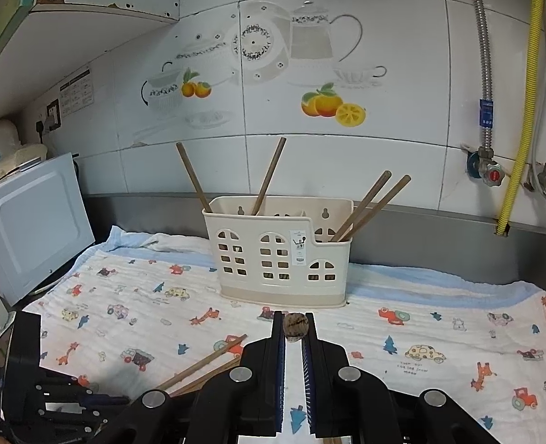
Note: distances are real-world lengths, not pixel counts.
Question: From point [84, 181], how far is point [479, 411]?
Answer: 95.8cm

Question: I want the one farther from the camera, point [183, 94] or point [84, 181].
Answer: point [84, 181]

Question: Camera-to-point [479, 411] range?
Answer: 18.7cm

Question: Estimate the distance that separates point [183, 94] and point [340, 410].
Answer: 53.7cm

